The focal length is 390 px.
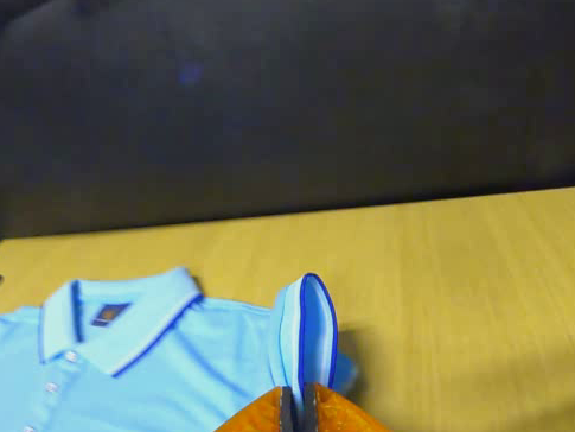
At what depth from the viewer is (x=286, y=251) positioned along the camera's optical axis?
0.34 meters

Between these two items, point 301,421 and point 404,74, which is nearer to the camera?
point 301,421

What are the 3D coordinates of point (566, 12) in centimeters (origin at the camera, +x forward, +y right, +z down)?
(21.9, 24.5, -20.8)

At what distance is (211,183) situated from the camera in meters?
0.40

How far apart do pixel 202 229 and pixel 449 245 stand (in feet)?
0.87

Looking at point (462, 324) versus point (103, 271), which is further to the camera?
point (103, 271)

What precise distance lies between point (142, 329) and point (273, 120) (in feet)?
0.78

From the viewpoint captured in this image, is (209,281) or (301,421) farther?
(209,281)

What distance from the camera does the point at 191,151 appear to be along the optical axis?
0.38m

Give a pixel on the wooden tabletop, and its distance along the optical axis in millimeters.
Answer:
(548, 318), 196 millimeters

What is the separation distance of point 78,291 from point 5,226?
0.29 meters

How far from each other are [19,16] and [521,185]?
23.43 inches

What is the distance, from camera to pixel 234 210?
0.42 m

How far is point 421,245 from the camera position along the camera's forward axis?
0.997ft

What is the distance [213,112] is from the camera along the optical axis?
13.64 inches

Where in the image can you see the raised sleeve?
(308, 324)

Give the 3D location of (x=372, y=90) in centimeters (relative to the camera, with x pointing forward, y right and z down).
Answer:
(31.0, 7.4, -12.5)

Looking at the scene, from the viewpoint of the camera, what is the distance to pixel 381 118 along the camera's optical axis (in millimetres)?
324

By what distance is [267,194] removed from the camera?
39.5 centimetres
